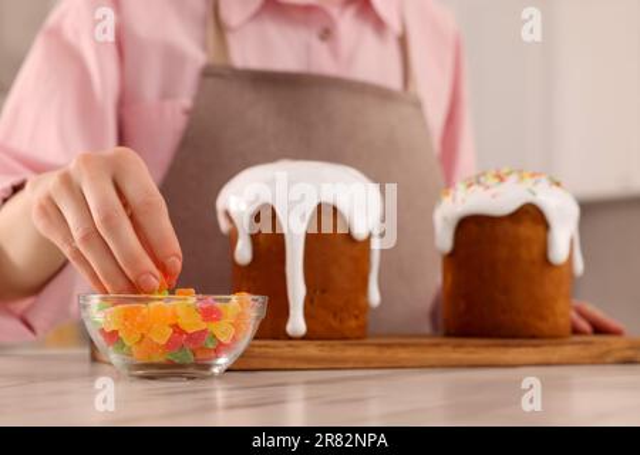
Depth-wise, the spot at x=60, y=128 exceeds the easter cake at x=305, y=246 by 0.18 metres.
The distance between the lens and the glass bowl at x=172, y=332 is 0.93 metres.
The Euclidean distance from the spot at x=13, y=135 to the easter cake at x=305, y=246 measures 0.32 metres.
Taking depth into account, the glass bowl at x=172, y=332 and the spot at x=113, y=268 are 0.07 metres apart.
